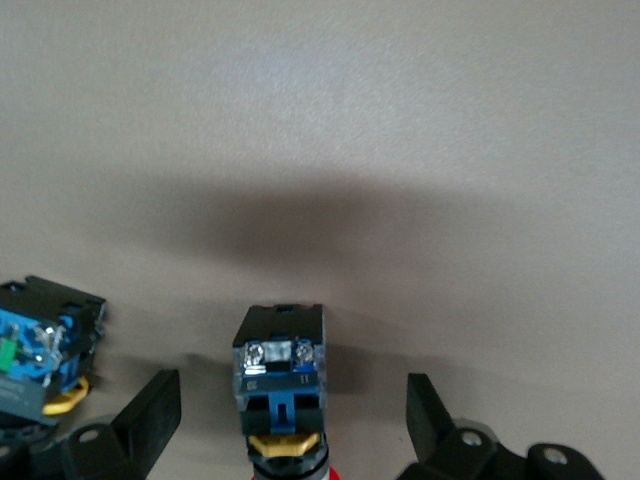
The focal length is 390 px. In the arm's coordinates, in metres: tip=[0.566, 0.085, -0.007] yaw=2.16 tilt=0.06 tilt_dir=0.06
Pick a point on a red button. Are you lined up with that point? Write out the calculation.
Red button: pixel (281, 372)
Spot straight below the gripper: (297, 382)
Offset right in the image: about -0.001 m
Offset up in the image: about 0.024 m
Image right, in the arm's axes = (cos(yaw), sin(yaw)) = (cos(2.16), sin(2.16)) = (-0.556, 0.831)
Image up, in the arm's axes = (-sin(yaw), cos(yaw)) = (-0.831, -0.556)
Move = offset right * image right + offset up * image up = -0.001 * (-0.556, 0.831) + 0.024 * (-0.831, -0.556) = (-0.019, -0.014) m
New position = tip + move = (0.566, 0.085) + (-0.019, -0.014) = (0.547, 0.071) m
Distance to move = sqrt((-0.019)^2 + (-0.014)^2) = 0.024 m
Lined up (within 0.02 m)? 0.024 >= 0.02, so no
